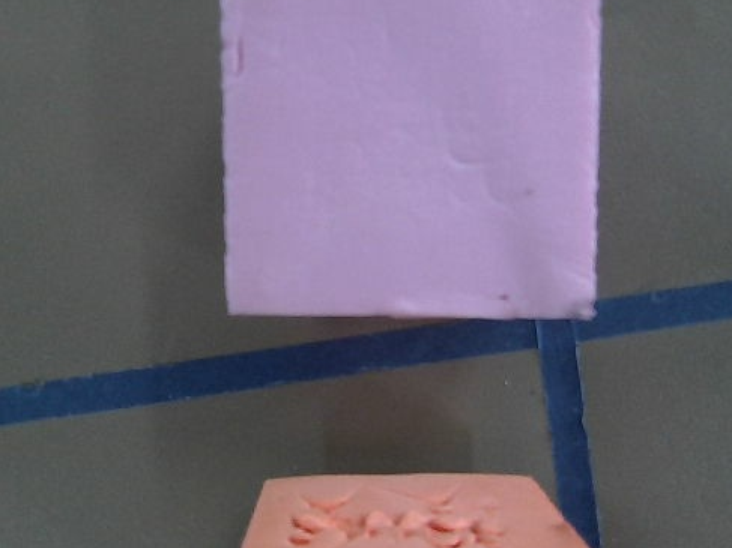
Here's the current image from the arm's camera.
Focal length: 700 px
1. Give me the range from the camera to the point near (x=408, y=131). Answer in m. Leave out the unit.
0.116
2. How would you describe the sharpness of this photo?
Slightly soft and grainy
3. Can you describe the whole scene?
A light purple rectangular piece with slightly rough edges extends in from the top of the view, above a plain grey surface. Strips of blue tape cross the surface, one running diagonally and another going down from it. At the bottom edge is part of a dented orange object with slanted sides.
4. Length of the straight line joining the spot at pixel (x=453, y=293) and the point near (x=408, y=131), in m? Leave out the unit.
0.028
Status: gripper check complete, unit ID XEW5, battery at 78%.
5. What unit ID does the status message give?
The unit ID is XEW5.
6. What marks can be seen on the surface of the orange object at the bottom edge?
Dents and gouges
